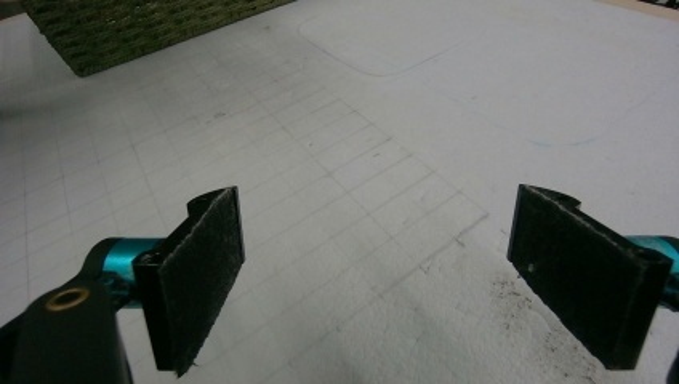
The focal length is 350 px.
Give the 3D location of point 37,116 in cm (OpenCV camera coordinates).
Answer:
(-25.6, -6.4, 29.4)

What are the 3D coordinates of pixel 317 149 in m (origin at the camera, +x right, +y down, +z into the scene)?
(-0.014, -0.027, 0.226)

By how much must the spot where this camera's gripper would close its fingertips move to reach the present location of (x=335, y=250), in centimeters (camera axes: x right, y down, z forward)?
(-1.1, 2.3, 6.3)

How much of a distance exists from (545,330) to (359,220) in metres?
0.095

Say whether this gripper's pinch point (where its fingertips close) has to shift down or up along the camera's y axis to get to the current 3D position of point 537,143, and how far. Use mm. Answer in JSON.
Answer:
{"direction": "up", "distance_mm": 36}

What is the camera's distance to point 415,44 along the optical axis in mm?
301

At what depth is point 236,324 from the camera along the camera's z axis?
0.510 ft

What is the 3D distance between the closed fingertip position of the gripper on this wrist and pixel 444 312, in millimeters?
69

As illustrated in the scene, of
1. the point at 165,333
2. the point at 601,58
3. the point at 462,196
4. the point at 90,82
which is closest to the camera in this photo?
the point at 165,333

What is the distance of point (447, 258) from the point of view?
16.5 cm

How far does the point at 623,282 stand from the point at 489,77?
0.745ft

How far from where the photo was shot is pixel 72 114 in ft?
0.946

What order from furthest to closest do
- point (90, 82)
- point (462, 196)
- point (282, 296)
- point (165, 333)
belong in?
point (90, 82)
point (462, 196)
point (282, 296)
point (165, 333)

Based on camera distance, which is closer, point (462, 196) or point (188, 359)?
point (188, 359)

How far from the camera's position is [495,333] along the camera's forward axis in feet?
0.462

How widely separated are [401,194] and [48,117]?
302 mm

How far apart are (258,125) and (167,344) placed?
7.98 inches

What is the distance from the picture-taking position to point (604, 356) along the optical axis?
0.068m

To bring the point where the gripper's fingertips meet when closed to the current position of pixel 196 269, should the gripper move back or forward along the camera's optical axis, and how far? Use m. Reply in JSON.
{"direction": "back", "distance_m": 0.039}

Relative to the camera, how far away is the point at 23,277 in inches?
7.31

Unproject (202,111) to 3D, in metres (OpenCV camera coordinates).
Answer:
(-0.106, -0.063, 0.270)

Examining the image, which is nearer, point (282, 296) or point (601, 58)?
point (282, 296)

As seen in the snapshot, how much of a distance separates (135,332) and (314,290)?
8.4 centimetres

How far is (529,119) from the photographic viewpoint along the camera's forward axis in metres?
0.222

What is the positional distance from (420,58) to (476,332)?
0.219 metres

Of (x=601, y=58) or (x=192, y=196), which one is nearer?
(x=192, y=196)

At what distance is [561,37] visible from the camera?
281mm
